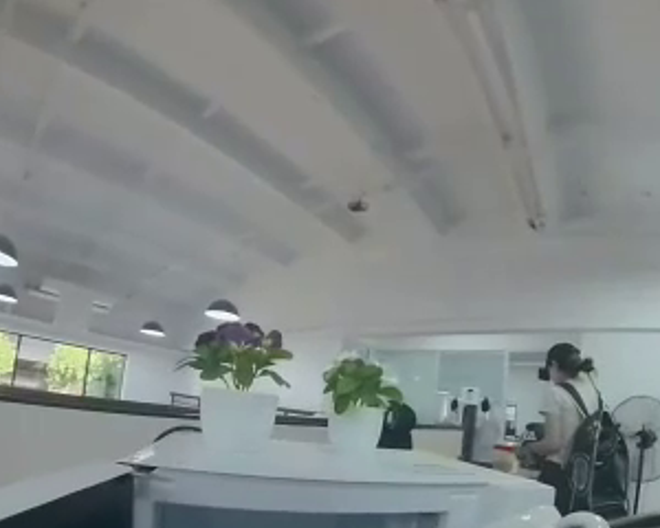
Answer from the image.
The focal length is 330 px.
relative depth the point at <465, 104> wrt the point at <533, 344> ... -0.63 m
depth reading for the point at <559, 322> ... 3.11 m
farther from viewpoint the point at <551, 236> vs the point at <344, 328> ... The point at <344, 328>
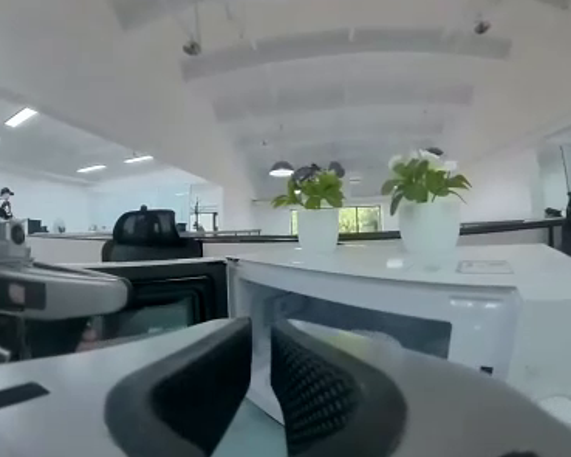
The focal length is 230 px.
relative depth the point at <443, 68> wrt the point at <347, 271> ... 2.84 m
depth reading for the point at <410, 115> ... 4.34 m
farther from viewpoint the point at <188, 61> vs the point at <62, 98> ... The point at <188, 61>
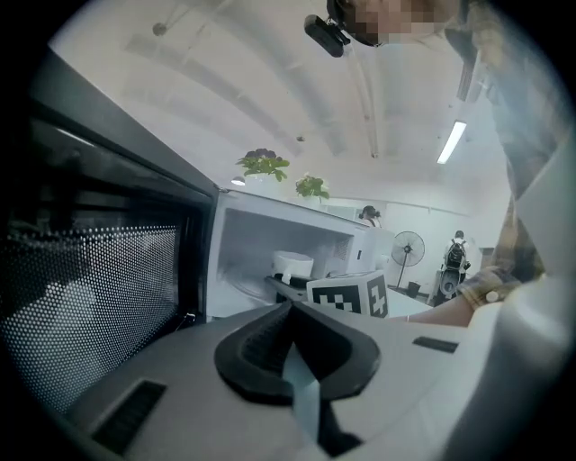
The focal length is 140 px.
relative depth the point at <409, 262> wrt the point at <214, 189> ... 2.36 m
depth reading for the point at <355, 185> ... 3.53 m
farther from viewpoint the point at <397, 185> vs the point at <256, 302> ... The point at <397, 185>
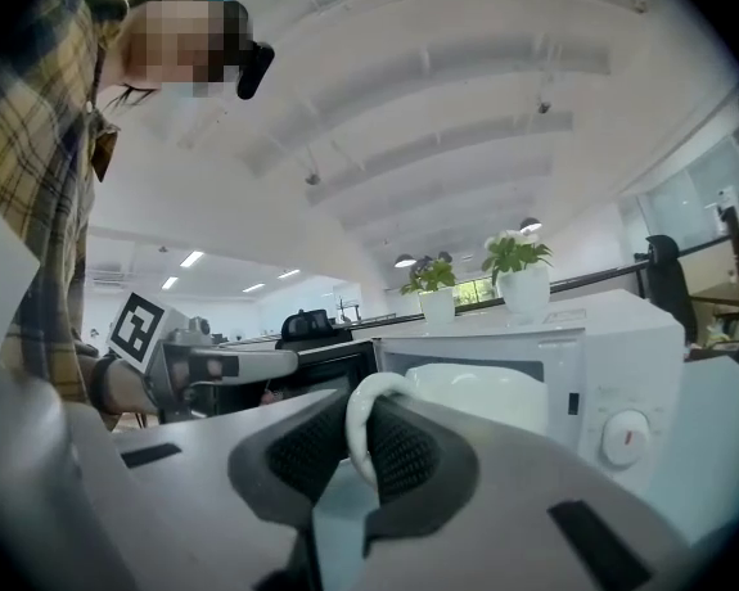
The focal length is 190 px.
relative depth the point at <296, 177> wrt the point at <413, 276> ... 2.51 m
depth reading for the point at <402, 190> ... 3.85 m
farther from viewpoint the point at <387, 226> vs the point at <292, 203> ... The point at <387, 226>
